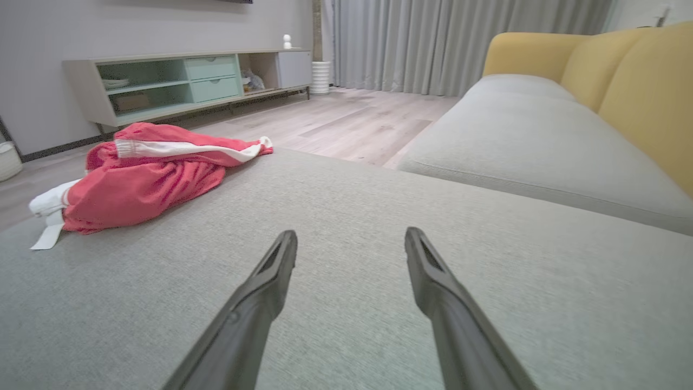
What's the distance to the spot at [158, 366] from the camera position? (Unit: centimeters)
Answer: 17.5 centimeters.
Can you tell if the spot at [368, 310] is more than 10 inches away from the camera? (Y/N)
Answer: N.
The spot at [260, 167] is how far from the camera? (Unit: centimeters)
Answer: 43.5 centimeters.
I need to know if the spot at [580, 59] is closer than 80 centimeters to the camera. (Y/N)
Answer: N.
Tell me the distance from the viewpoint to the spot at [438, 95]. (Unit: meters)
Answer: 3.340 meters.
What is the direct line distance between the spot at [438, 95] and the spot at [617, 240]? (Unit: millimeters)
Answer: 3546 millimeters.
